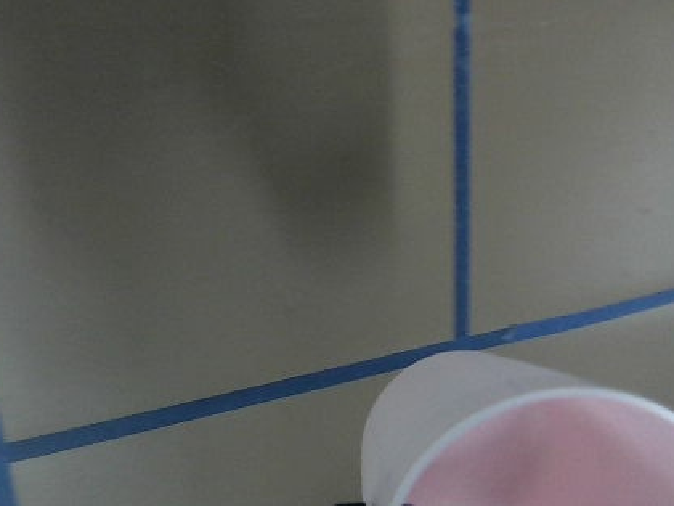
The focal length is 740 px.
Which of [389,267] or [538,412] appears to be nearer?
[538,412]

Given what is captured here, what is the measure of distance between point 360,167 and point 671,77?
200 mm

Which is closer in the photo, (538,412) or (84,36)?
(538,412)

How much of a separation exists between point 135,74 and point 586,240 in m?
0.268

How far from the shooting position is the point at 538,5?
1.234ft

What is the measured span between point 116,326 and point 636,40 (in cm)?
30.8

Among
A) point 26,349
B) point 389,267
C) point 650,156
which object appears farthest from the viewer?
point 650,156

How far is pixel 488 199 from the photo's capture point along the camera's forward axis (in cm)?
39.4

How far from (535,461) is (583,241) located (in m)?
0.224

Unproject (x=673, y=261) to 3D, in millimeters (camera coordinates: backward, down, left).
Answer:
(-468, 5, -208)

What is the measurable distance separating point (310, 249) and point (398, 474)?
20.7cm

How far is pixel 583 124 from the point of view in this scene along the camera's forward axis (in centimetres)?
40.8

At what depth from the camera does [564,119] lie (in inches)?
15.83

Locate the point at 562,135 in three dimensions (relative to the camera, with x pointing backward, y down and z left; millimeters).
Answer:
(-404, -62, -120)

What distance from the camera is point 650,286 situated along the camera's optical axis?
466 mm

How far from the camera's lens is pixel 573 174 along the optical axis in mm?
415

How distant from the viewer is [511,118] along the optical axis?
1.267 ft

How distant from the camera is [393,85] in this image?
352mm

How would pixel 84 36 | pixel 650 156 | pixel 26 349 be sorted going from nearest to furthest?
1. pixel 84 36
2. pixel 26 349
3. pixel 650 156

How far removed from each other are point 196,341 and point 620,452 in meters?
0.200

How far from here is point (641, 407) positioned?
176mm

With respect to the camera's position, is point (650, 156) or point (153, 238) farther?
point (650, 156)

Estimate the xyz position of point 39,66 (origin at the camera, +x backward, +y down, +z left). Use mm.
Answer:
(-284, -71, 113)
